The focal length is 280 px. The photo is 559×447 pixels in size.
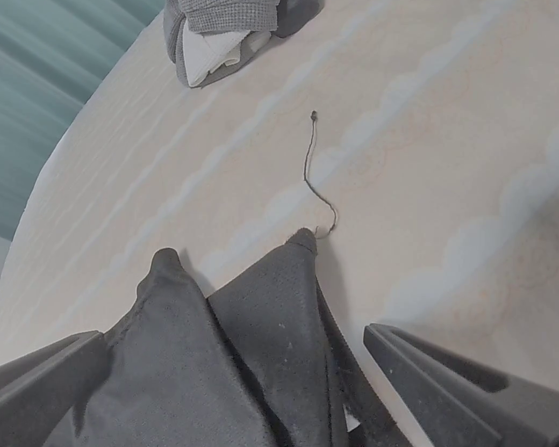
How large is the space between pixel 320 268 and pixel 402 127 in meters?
0.077

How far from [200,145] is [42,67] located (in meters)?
1.575

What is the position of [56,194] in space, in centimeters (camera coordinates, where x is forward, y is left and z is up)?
(54.6, 54.3, 6.1)

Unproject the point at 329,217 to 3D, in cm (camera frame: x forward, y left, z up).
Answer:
(13.3, -2.4, 0.3)

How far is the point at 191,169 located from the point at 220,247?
8.6cm

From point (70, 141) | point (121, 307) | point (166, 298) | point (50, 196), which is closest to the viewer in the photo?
point (166, 298)

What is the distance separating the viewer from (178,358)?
0.133 metres

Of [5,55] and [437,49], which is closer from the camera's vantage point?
[437,49]

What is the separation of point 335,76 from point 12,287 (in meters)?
0.888

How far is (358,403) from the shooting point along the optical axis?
9.3cm

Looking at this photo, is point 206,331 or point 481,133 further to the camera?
point 206,331

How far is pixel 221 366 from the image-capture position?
0.113 meters

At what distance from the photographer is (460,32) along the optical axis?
12.1 cm

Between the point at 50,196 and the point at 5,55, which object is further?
the point at 5,55

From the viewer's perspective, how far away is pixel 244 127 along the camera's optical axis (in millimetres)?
196

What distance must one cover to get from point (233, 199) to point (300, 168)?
49mm

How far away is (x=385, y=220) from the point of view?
0.385ft

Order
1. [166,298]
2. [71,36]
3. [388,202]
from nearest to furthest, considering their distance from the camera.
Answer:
[388,202], [166,298], [71,36]

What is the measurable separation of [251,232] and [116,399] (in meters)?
0.140

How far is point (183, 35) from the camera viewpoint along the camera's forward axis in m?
0.261

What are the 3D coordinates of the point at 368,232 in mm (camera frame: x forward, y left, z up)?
(119, -38, -4)

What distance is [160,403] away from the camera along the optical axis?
12.5 cm

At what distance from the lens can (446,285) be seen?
0.313 ft
